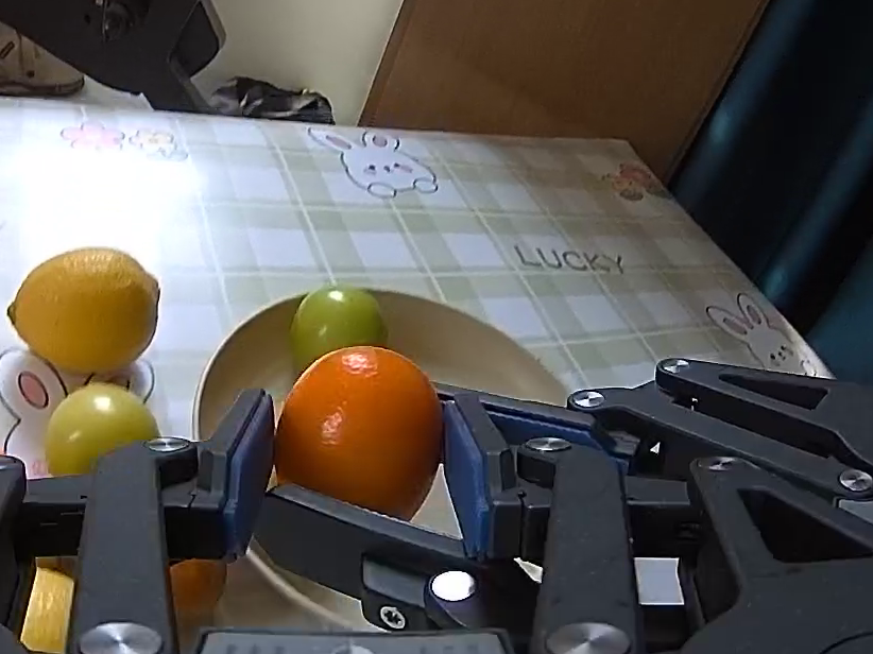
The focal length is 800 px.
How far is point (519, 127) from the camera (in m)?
0.752
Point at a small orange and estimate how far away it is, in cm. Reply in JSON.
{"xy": [359, 430], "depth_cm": 14.0}
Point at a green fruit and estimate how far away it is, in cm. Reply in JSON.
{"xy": [335, 323], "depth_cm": 35.2}
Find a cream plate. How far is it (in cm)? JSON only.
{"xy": [506, 353], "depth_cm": 39.7}
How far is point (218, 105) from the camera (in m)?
1.315
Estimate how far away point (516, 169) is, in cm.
61.5
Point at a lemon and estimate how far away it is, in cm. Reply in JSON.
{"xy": [87, 309], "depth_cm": 30.8}
